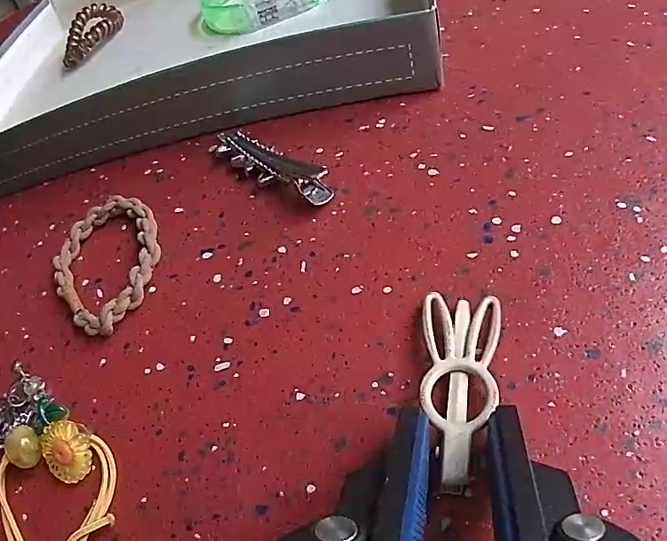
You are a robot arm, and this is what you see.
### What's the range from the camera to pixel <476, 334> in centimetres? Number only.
13.8

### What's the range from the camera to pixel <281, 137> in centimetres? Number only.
21.2

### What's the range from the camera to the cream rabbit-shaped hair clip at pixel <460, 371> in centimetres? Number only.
13.3

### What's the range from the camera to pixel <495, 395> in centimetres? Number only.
12.6

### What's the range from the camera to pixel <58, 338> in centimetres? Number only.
18.1

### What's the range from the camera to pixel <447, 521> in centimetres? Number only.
11.5

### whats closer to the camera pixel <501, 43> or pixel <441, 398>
pixel <441, 398>

